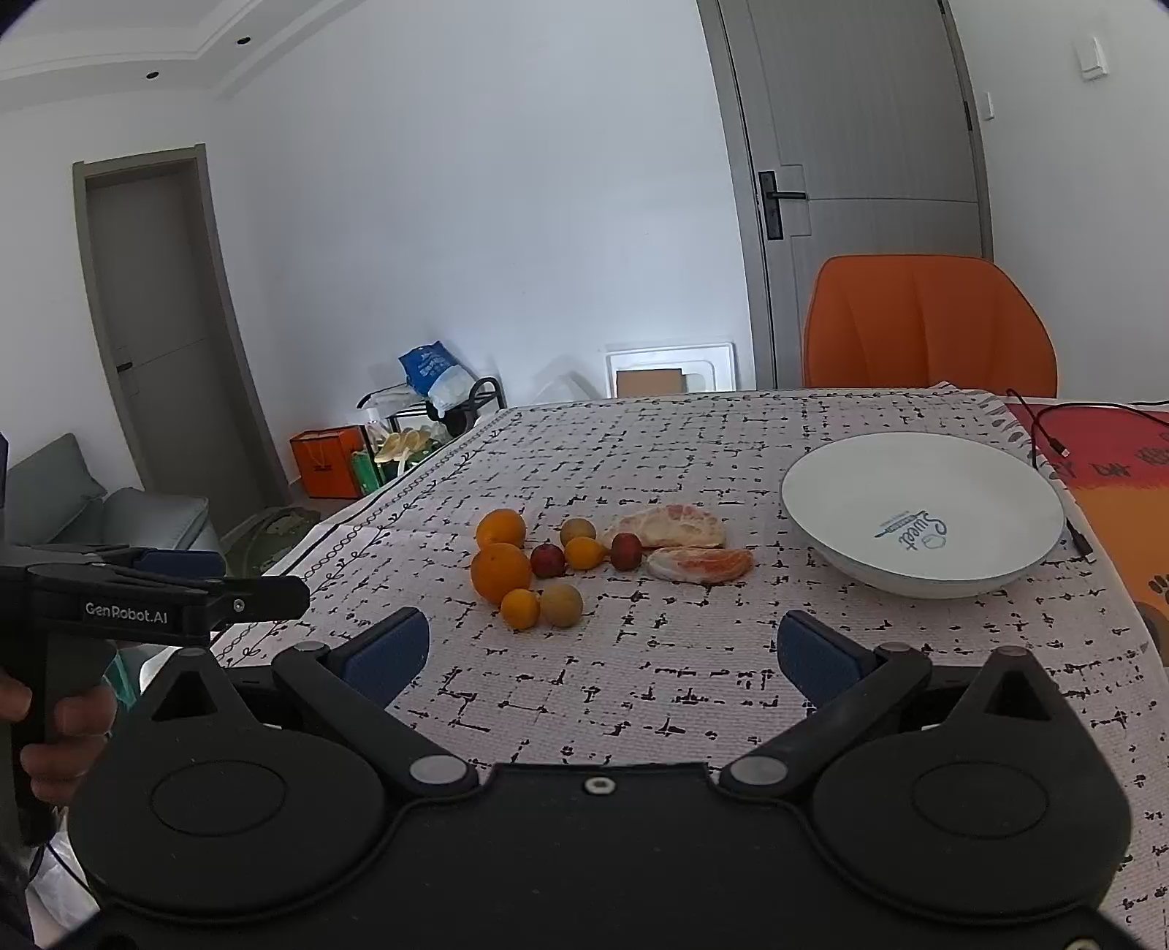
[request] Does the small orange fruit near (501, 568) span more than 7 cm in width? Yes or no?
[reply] no
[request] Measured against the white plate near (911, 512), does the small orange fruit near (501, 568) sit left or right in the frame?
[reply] left
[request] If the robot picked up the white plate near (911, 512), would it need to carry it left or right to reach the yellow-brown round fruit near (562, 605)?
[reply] left
